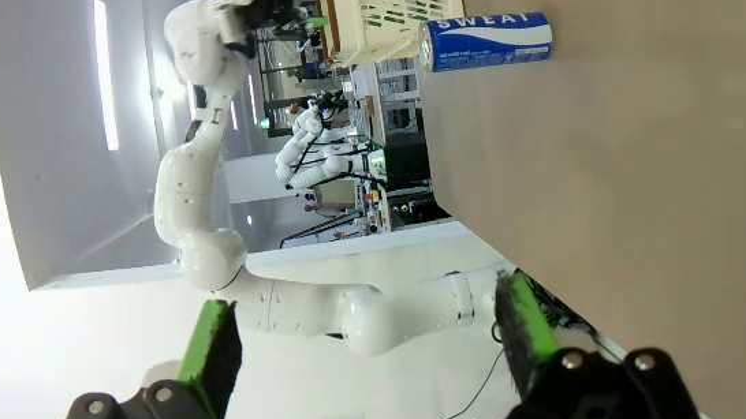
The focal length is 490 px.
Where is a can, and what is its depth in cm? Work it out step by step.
Pixel: (455, 44)
Opposite edges: (482, 16), (488, 65)
Apparent size = sqrt((488 - 482)^2 + (65 - 16)^2) = 49 px
Actual size ≈ 4.9 cm
Depth = focal length * actual size / apparent size = 490 * 4.9 / 49 = 49.0 cm
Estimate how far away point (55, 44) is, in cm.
234.4
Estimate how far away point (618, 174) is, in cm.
39.3
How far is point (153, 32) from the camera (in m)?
3.997
